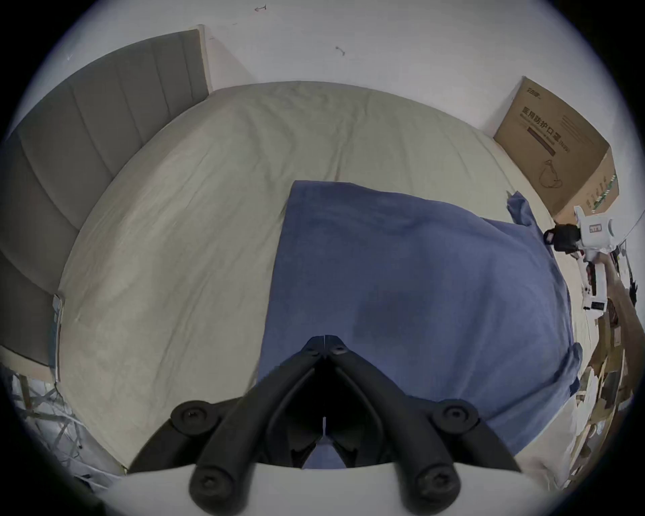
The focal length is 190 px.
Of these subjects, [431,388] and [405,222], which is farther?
[405,222]

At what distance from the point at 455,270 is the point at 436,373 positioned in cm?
12.0

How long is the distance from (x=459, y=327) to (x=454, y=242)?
0.358 ft

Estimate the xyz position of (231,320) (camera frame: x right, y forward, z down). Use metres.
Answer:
(-0.081, 0.153, 0.055)

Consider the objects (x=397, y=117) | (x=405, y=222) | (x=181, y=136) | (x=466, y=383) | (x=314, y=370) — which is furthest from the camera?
(x=397, y=117)

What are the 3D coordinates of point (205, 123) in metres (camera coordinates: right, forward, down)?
(-0.295, 0.339, -0.339)

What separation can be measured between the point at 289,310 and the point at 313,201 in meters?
0.13

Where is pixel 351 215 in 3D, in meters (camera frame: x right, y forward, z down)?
(0.034, 0.218, -0.051)

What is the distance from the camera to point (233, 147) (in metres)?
0.28

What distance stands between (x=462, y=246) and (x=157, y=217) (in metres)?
0.42

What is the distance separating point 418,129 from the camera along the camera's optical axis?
391 mm

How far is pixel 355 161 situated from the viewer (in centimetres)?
27.3

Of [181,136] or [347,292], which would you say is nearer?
[347,292]

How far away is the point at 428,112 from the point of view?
536mm

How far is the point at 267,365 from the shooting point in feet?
0.45

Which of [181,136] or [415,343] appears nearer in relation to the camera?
[415,343]

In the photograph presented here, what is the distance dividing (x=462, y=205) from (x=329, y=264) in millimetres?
254

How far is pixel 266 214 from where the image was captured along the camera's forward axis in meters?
0.21

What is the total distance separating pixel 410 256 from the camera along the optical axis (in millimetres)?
197

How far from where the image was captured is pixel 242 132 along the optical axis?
306 mm

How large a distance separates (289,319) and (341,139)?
0.31 meters

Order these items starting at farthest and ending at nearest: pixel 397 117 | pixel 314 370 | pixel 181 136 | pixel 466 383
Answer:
pixel 397 117 → pixel 181 136 → pixel 466 383 → pixel 314 370

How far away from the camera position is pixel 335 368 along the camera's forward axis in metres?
0.08
